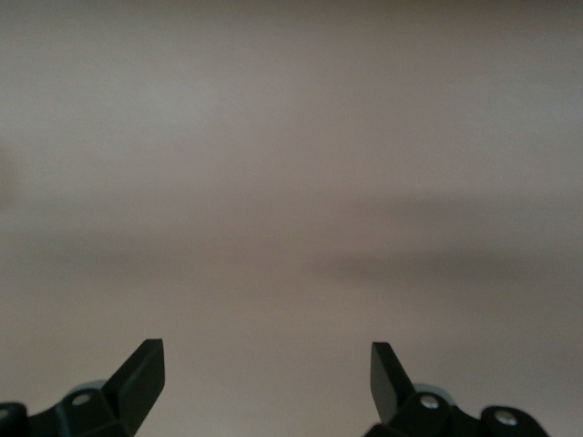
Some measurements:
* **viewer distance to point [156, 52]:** 0.481 m.
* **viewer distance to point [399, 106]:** 0.472 m.
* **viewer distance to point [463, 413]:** 0.107 m.
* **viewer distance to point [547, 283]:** 0.508 m.
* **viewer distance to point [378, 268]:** 0.519 m.
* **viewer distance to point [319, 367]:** 0.563 m.
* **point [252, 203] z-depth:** 0.513 m.
